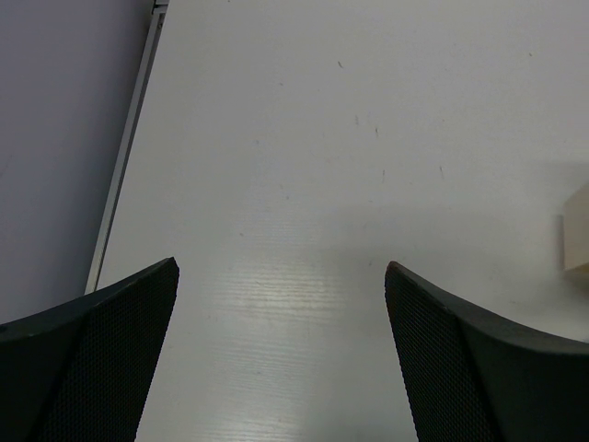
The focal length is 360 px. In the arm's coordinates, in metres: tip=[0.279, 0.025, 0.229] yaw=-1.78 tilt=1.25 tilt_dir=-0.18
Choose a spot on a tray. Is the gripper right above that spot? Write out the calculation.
Tray: pixel (579, 231)
Spot straight below the gripper: (305, 321)
Gap right in the picture ≈ 0.269 m
Gap up in the picture ≈ 0.085 m
Picture right, in the arm's axes = (cos(yaw), sin(yaw)) = (cos(-1.78), sin(-1.78)) = (-0.208, -0.978)
Picture up, in the arm's axes = (-sin(yaw), cos(yaw)) = (0.978, -0.208)
Move = gap right * picture right + gap up * picture up = 0.269 * (-0.208, -0.978) + 0.085 * (0.978, -0.208) = (0.027, -0.281) m
Goal = tip + move = (0.279, 0.025) + (0.027, -0.281) = (0.306, -0.256) m
Length of the move = sqrt(0.027^2 + (-0.281)^2) = 0.282 m
Lined up (within 0.02 m)? 0.282 >= 0.02, so no
